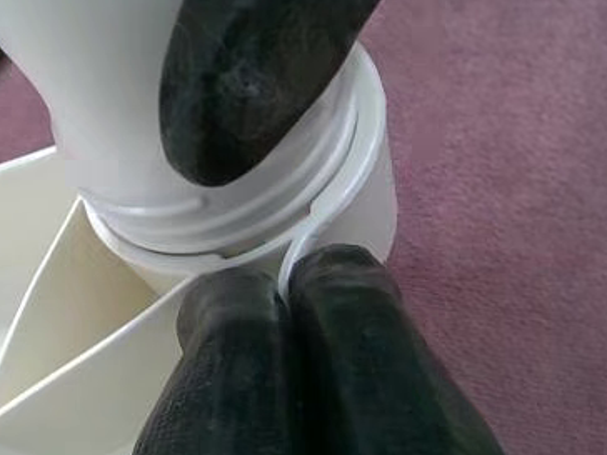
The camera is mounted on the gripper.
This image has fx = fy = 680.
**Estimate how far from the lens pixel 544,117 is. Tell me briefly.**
Roughly 19.9cm from the viewpoint.

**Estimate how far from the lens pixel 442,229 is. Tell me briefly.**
Roughly 18.5cm from the viewpoint.

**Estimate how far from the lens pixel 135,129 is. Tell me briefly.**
Roughly 8.4cm from the viewpoint.

